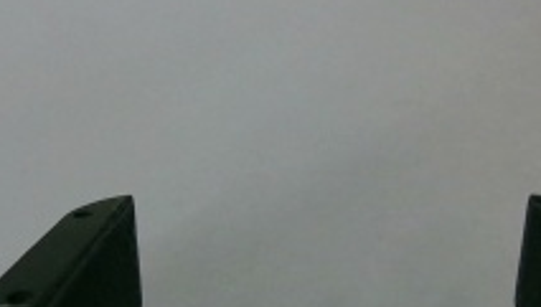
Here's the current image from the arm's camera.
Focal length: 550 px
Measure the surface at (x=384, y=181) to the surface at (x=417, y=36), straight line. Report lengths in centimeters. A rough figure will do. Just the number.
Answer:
7
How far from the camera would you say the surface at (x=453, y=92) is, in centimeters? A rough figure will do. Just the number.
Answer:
19
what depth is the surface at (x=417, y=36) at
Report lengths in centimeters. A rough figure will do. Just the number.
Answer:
21
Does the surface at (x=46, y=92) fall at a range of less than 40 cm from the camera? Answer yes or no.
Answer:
Yes.
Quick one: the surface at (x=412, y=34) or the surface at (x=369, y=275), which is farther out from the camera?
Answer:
surface at (x=412, y=34)
